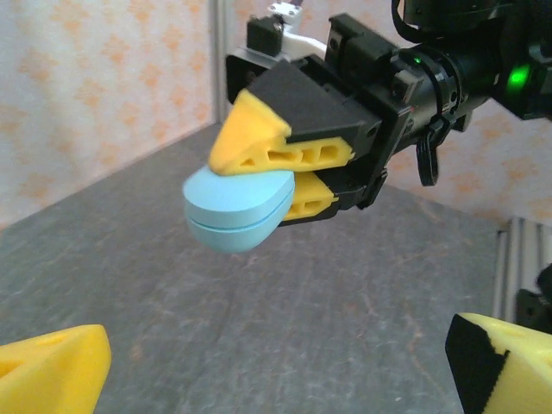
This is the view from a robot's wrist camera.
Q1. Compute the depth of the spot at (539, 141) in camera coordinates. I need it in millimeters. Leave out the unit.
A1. 591

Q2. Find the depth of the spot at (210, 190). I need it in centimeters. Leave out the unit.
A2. 14

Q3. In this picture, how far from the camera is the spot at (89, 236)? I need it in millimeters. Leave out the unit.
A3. 548

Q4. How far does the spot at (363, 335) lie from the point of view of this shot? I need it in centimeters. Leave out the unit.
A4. 44

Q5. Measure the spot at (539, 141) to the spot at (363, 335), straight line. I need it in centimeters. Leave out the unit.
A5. 48

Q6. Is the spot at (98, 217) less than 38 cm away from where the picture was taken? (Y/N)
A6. N.

